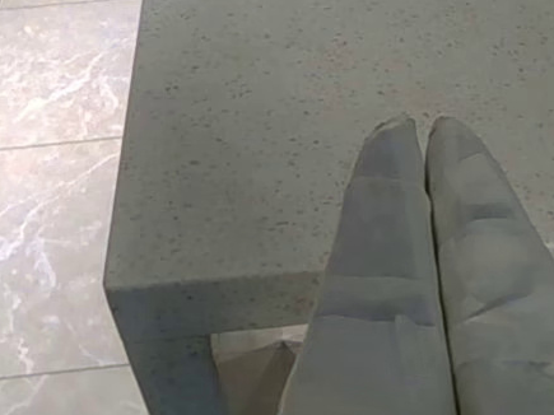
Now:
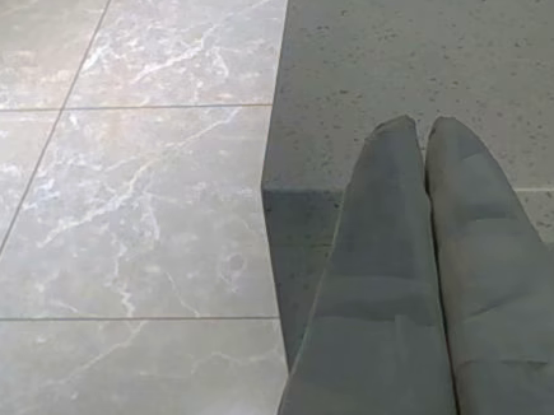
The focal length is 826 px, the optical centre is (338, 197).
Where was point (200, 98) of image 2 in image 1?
[90, 132]
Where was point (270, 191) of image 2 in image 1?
[113, 290]
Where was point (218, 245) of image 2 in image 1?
hidden
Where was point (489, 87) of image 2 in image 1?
[352, 144]
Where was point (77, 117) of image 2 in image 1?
out of view
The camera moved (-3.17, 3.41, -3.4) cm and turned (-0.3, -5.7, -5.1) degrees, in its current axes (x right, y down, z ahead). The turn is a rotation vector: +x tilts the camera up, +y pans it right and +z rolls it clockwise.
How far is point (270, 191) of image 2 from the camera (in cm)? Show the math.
In image 1: (113, 290)
Lens distortion: small
Corrected for the turn = (113, 290) rotated by (0.3, 5.7, 5.1) degrees = (192, 267)
Disparity in x = 192 − 270 = -78 px
Pixels from centre = 192 − 338 = -146 px
Depth = (focal length × move right − pixels from centre × move ahead) ÷ disparity = (826 × (-3.17) − (-146) × (-3.4)) ÷ (-78) = (-2618.42 − 496.4) ÷ (-78) = -3114.82 ÷ (-78) = 39.9 cm
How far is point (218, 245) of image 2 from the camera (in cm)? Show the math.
In image 1: hidden, so can't triangulate
Depth ≈ 153.1 cm
